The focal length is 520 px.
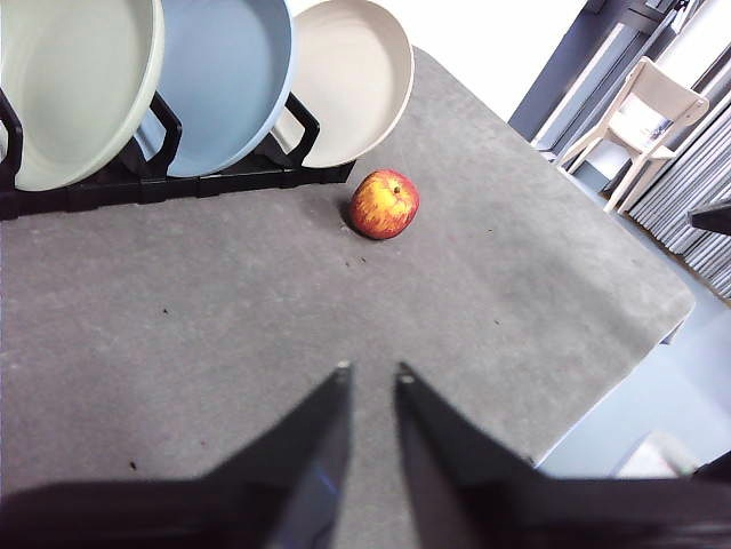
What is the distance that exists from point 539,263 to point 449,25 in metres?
0.74

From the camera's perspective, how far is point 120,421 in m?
0.33

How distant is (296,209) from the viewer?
55.7 cm

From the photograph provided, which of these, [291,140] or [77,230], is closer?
[77,230]

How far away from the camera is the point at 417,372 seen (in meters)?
0.47

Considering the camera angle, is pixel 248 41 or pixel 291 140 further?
pixel 291 140

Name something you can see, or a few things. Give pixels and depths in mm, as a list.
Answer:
- apple (384, 204): 545 mm

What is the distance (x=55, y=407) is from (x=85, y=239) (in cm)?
14.8

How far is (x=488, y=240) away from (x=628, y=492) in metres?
0.66

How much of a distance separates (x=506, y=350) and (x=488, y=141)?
1.696 ft

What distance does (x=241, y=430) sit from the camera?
35.6 centimetres

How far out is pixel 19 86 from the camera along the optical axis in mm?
429

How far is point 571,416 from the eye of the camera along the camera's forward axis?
1.741 ft

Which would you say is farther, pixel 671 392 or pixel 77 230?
pixel 671 392

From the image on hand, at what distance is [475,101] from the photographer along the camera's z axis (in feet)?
3.54

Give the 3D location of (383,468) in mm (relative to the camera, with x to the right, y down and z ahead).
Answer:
(7, 144, 388)

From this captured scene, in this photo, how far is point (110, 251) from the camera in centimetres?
41.2

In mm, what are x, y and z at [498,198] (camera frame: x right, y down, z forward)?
(193, -119, 804)
